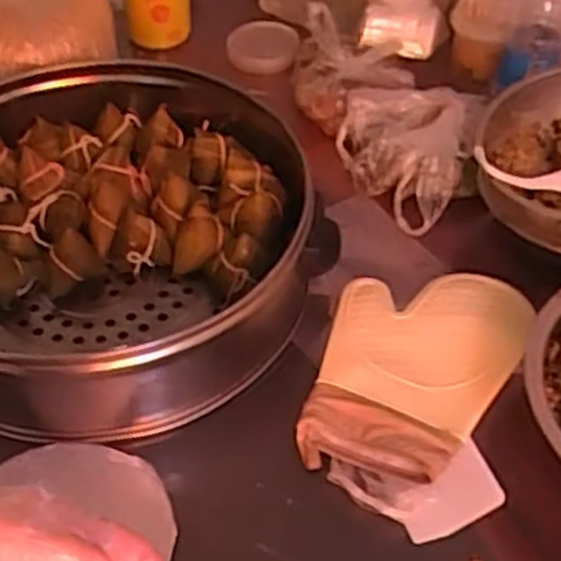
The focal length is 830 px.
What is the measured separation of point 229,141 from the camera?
3.254ft

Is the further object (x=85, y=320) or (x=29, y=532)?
(x=85, y=320)

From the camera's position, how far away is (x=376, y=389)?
783mm

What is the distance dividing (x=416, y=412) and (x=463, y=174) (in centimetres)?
34.9

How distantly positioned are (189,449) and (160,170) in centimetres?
34.0

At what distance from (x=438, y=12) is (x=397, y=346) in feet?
1.664

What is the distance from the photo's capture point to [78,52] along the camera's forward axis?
101.5 centimetres

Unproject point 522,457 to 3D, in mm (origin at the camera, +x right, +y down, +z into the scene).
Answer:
(215, 161, 762)

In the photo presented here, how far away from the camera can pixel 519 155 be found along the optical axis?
0.937 meters

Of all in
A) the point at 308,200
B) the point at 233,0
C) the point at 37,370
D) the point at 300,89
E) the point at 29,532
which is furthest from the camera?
the point at 233,0

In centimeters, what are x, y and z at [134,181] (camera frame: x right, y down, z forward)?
(-17.0, -11.3, 97.2)

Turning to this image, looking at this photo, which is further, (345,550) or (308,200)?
(308,200)

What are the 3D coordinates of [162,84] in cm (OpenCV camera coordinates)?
(-14.2, -22.8, 100.5)

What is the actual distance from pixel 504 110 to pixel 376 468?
1.607 ft

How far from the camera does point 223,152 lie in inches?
38.37

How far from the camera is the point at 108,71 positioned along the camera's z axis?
1.009 metres

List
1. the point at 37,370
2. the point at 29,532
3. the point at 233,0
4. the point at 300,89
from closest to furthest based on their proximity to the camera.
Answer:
the point at 29,532
the point at 37,370
the point at 300,89
the point at 233,0

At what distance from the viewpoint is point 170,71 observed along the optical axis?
1004 millimetres

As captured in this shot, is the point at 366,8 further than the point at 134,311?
Yes

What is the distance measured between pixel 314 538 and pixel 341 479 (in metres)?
0.058

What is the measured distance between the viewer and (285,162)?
97.3 cm

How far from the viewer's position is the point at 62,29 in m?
1.025

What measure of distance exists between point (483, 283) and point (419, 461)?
0.821ft
